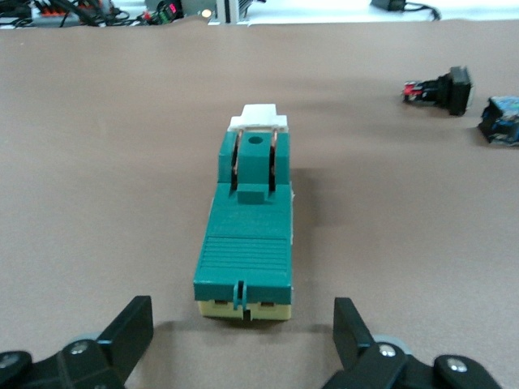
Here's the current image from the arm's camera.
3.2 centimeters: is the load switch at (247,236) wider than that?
Yes.
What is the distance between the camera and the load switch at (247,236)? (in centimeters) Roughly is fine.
About 15 centimeters.
